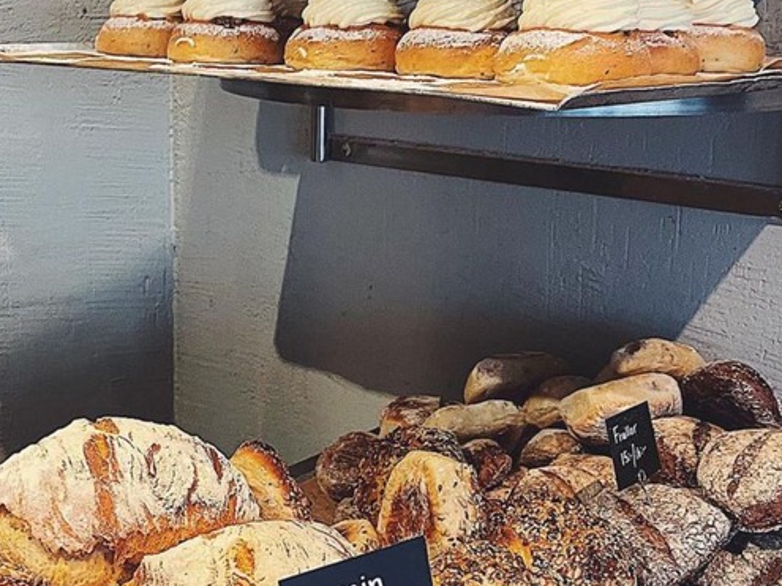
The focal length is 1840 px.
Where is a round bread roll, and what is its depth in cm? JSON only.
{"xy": [569, 57], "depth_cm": 122.4}
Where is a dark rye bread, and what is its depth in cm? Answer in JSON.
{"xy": [770, 477], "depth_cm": 131.7}
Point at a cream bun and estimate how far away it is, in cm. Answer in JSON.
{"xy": [577, 30], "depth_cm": 123.5}
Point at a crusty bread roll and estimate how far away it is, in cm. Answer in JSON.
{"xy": [103, 503], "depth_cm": 116.1}
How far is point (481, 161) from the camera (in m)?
1.712
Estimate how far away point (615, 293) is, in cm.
163.7
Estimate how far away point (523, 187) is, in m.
1.692
